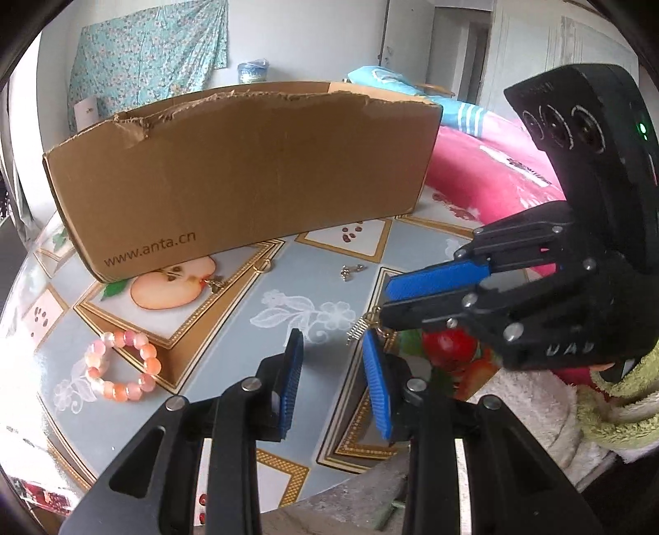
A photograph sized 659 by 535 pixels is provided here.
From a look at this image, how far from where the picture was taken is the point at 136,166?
10.7 centimetres

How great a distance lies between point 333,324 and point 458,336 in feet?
0.263

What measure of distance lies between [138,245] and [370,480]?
0.652ft

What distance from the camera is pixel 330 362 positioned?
0.426ft

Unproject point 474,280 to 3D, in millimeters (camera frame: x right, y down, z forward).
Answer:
(80, 2, 126)

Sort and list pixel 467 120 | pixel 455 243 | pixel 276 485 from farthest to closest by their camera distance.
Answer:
pixel 467 120, pixel 455 243, pixel 276 485

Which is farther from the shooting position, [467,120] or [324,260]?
[467,120]

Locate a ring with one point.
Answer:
(263, 268)

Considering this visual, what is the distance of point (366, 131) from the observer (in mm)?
162

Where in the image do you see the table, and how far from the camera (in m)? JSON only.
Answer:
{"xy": [246, 329], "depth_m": 0.140}

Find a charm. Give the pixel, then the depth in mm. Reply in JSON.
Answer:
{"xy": [214, 282], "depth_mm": 162}

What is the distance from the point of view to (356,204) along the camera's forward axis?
0.686 ft

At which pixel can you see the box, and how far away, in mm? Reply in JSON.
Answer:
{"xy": [246, 173], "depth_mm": 148}

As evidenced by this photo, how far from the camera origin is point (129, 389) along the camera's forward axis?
0.311ft

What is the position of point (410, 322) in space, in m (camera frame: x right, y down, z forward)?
(0.041, 0.023, 0.125)

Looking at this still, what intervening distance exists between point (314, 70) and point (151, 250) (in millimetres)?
2213

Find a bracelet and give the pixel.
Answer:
(122,366)

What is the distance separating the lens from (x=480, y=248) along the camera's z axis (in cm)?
12.9

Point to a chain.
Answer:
(352, 271)

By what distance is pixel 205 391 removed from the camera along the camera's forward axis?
0.359 ft

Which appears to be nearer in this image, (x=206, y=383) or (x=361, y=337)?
(x=206, y=383)

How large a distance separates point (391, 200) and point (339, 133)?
0.089m

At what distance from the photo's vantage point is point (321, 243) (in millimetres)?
200
